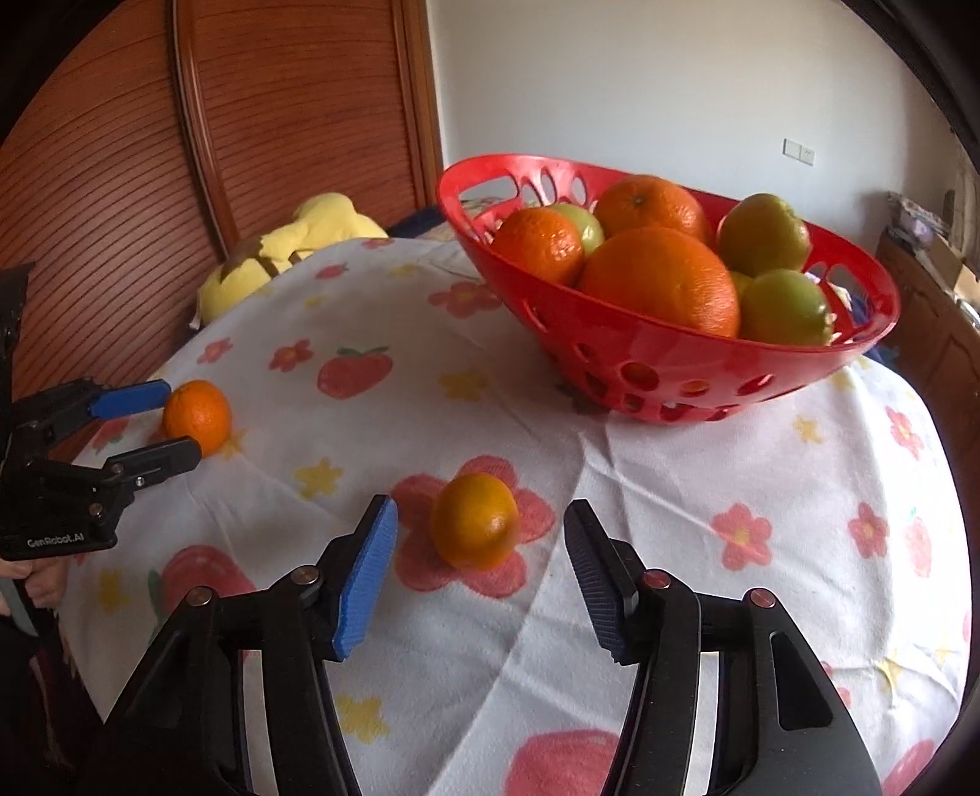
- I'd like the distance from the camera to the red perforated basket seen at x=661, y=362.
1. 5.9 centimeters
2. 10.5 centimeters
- 2. 10.5 centimeters
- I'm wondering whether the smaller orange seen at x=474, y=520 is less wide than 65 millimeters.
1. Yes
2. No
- 1. Yes
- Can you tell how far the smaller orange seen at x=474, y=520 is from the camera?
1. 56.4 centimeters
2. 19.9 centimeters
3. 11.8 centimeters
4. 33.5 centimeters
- 3. 11.8 centimeters
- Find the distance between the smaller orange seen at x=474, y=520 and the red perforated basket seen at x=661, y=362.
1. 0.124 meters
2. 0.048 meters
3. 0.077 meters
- 3. 0.077 meters
